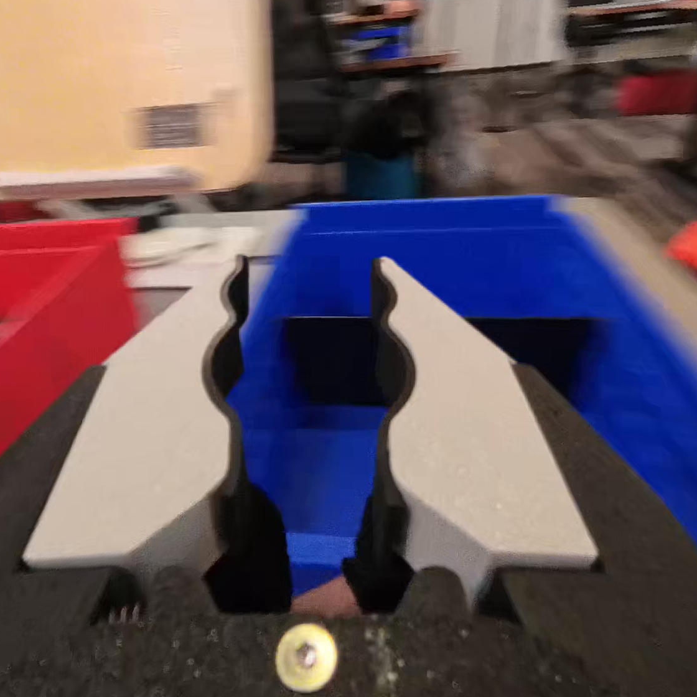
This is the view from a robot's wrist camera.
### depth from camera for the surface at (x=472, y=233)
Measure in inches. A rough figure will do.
Depth: 16 inches.

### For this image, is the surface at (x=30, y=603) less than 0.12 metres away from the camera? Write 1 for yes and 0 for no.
1

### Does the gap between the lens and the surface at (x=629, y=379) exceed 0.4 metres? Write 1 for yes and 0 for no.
0

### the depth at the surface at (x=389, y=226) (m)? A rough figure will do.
Roughly 0.42 metres from the viewpoint.

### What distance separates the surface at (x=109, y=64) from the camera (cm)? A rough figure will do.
Estimated at 44 centimetres.

